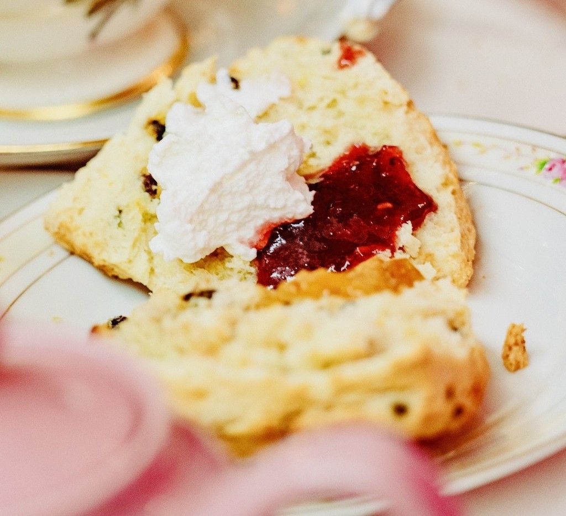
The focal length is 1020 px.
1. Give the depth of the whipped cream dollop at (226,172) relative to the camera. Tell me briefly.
Roughly 202 millimetres.
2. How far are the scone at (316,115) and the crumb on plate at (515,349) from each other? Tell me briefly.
About 74 millimetres.
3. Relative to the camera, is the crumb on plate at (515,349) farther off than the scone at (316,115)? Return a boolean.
False
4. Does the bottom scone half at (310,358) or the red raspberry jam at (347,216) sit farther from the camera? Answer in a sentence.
The red raspberry jam is deeper.
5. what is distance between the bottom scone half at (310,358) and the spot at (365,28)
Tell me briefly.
Around 146 millimetres.
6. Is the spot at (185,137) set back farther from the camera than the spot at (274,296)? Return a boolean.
True
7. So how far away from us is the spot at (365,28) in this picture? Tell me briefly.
About 281 millimetres.
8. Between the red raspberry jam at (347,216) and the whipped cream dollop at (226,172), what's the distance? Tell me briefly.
Around 27 millimetres.
